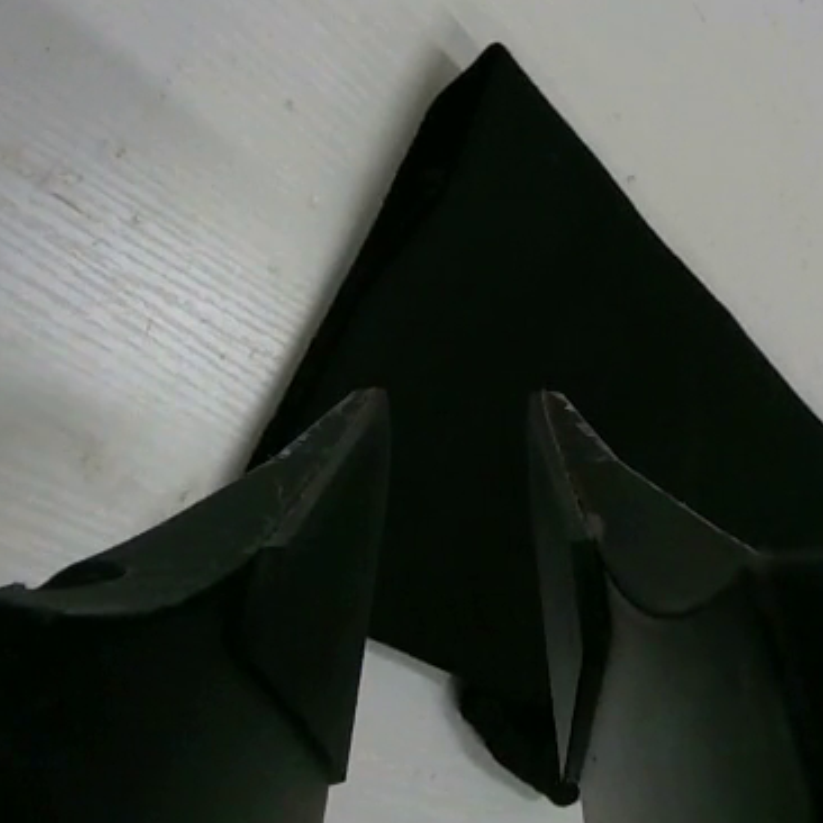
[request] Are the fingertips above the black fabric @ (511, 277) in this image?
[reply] No.
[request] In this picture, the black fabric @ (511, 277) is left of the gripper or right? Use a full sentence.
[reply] For alignment with the black fabric @ (511, 277), the direction of travel is right.
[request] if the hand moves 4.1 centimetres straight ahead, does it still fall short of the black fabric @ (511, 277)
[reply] yes
